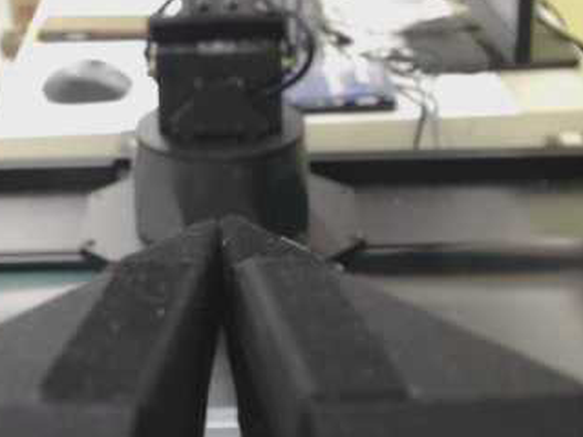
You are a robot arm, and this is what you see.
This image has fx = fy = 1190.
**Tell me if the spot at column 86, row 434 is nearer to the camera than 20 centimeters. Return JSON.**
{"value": true}

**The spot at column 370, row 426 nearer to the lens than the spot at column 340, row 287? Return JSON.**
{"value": true}

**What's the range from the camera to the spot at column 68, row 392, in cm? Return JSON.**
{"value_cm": 8.7}

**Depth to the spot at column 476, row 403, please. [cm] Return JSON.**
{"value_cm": 8.6}

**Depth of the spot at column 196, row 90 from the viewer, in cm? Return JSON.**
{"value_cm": 67.6}

